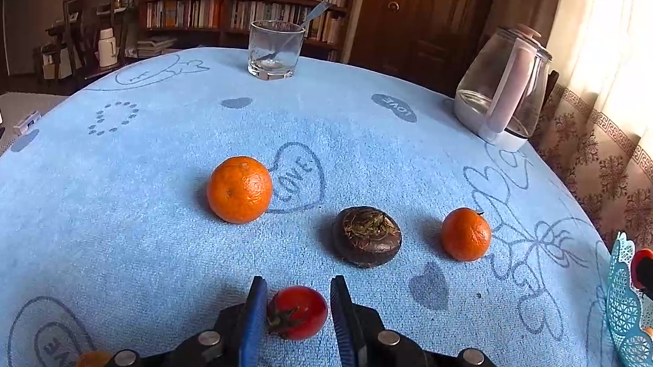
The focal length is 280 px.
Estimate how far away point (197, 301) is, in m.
0.131
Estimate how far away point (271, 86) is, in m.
0.330
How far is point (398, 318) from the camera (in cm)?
14.2
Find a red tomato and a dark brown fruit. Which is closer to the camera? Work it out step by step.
Red tomato: pixel (297, 310), depth: about 11.7 cm
Dark brown fruit: pixel (366, 237), depth: about 15.4 cm
Comparison: 11.7 < 15.4
Closer to the camera: red tomato
